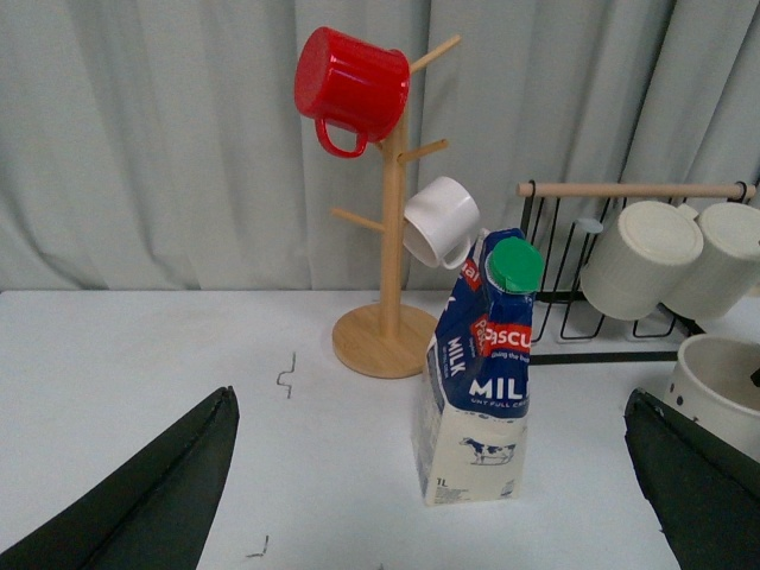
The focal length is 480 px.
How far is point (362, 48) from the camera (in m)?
0.35
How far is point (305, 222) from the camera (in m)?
0.56
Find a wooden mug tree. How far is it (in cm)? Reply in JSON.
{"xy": [381, 339], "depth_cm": 52.6}
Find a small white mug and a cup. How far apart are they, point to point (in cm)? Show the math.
Small white mug: at (727, 267), depth ≈ 43.1 cm
Cup: at (442, 214), depth ≈ 46.2 cm
Offset across the image ≈ 26.4 cm
Depth offset = 46.2 − 43.1 = 3.1 cm
Straight-line distance = √(offset across the image² + depth offset²) = √(26.4² + 3.1²) = 26.6 cm
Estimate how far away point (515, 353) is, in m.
0.28
